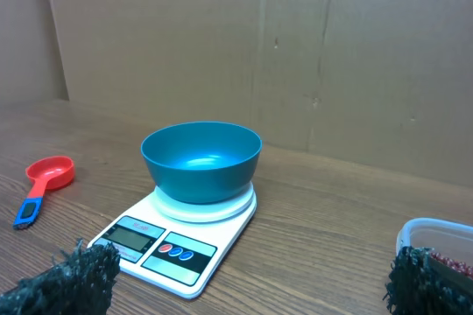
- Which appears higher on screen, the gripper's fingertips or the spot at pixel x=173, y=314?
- In the photo, the gripper's fingertips appear higher than the spot at pixel x=173, y=314.
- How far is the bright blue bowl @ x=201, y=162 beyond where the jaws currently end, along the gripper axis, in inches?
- Estimated 13.8in.
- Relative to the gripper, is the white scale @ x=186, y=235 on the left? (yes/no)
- yes
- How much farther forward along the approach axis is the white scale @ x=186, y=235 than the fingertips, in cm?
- Close to 20.0cm.
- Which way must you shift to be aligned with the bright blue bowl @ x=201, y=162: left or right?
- Left for the bright blue bowl @ x=201, y=162.
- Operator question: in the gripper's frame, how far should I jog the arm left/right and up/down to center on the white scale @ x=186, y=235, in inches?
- Move 3.5in left and 6.3in down.
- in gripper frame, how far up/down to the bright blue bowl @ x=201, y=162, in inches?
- It's 5.2in down in the gripper's frame.
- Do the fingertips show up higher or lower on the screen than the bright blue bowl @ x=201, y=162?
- In the picture, the fingertips appear lower than the bright blue bowl @ x=201, y=162.
